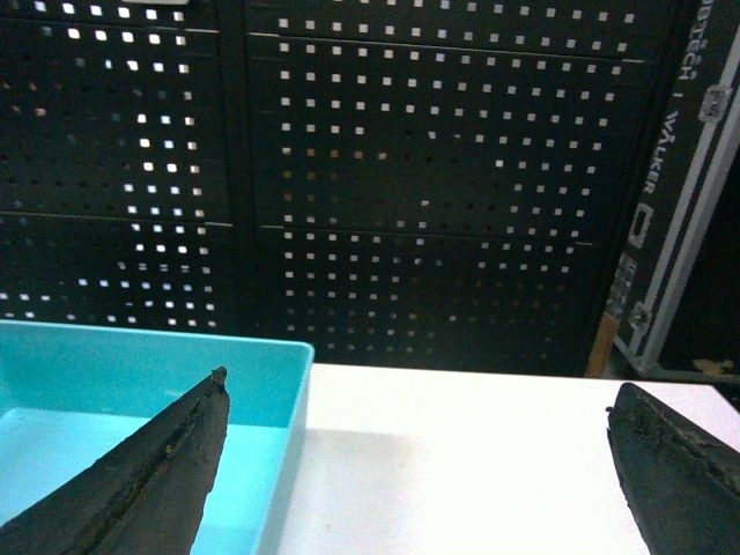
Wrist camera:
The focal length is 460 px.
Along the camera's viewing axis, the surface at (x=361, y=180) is 74 centimetres out.
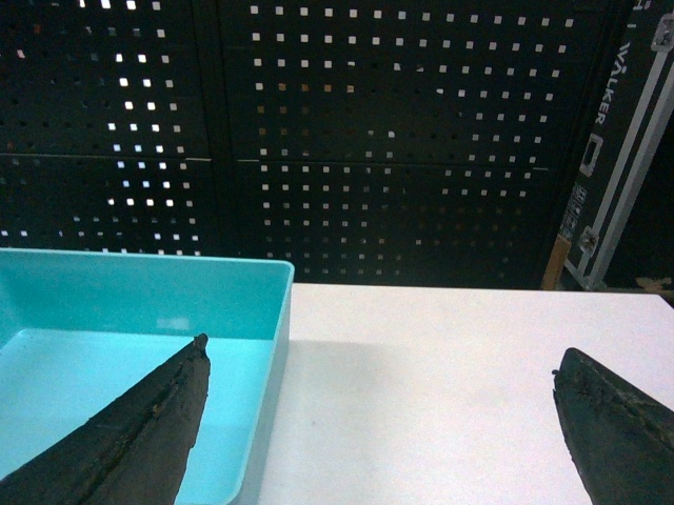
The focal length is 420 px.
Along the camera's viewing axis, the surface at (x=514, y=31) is 65 centimetres out.
